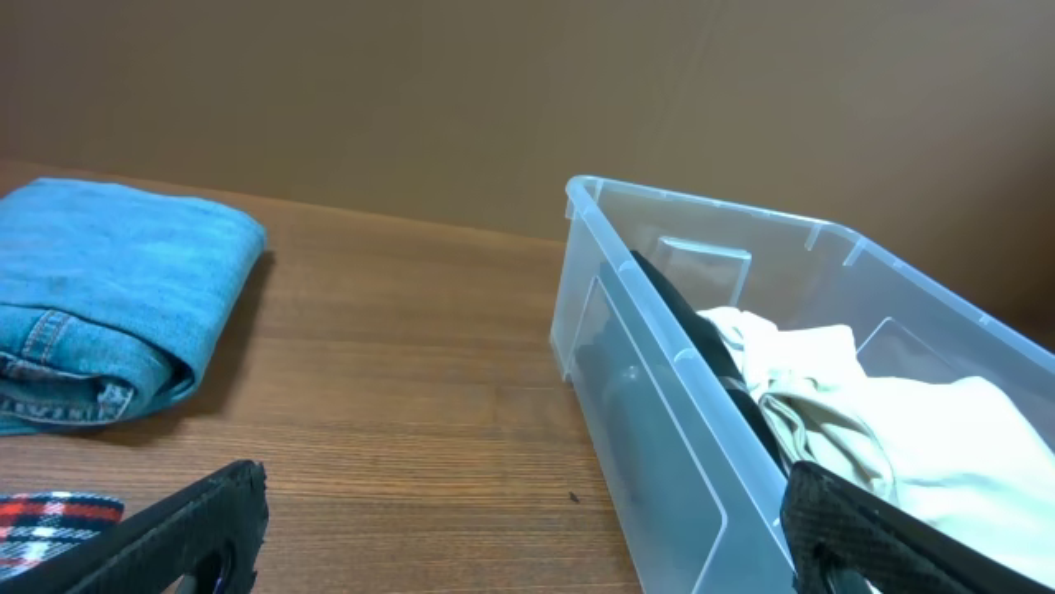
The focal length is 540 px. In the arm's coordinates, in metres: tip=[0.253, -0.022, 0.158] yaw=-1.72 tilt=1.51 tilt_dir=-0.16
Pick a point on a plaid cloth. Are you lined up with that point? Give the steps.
Plaid cloth: at (50, 520)
Going straight down, the gripper lands: below the picture
Gap right in the picture ≈ -0.147 m
Gap up in the picture ≈ 0.061 m
Picture right, in the arm's axes = (cos(yaw), sin(yaw)) = (cos(-1.72), sin(-1.72)) = (-0.149, -0.989)
Picture up, in the arm's axes = (-sin(yaw), cos(yaw)) = (0.989, -0.149)
Move = gap right · picture right + gap up · picture up = -0.147 · (-0.149, -0.989) + 0.061 · (0.989, -0.149) = (0.082, 0.136) m
New position = tip + move = (0.253, -0.022) + (0.082, 0.136) = (0.335, 0.114) m
Distance to move = √(0.082² + 0.136²) = 0.159 m
Lined up (within 0.02 m)? 0.159 ≥ 0.02, so no
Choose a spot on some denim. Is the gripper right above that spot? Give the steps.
Denim: at (126, 261)
Going straight down, the gripper lands: below the picture
Gap right in the picture ≈ -0.234 m
Gap up in the picture ≈ 0.240 m
Picture right, in the arm's axes = (cos(yaw), sin(yaw)) = (cos(-1.72), sin(-1.72)) = (-0.149, -0.989)
Picture up, in the arm's axes = (-sin(yaw), cos(yaw)) = (0.989, -0.149)
Move = gap right · picture right + gap up · picture up = -0.234 · (-0.149, -0.989) + 0.240 · (0.989, -0.149) = (0.272, 0.196) m
New position = tip + move = (0.253, -0.022) + (0.272, 0.196) = (0.525, 0.174) m
Distance to move = √(0.272² + 0.196²) = 0.335 m
Lined up (within 0.02 m)? 0.335 ≥ 0.02, so no
